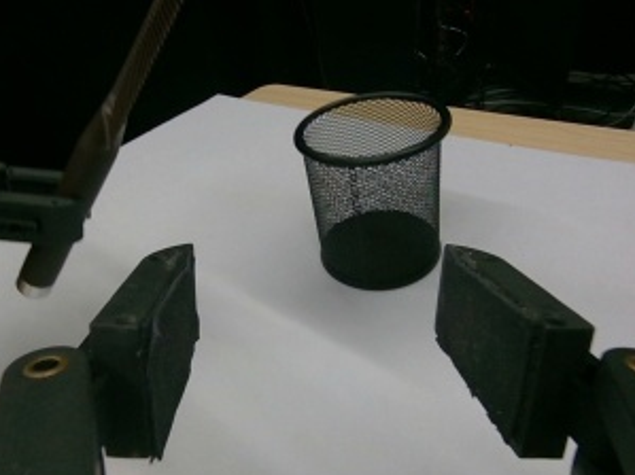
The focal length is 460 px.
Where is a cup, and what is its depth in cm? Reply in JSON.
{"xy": [374, 187], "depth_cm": 25.0}
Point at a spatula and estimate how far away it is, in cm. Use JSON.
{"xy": [117, 100], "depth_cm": 19.5}
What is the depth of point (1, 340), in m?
0.33
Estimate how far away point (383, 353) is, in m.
0.26
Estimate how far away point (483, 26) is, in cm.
174.3
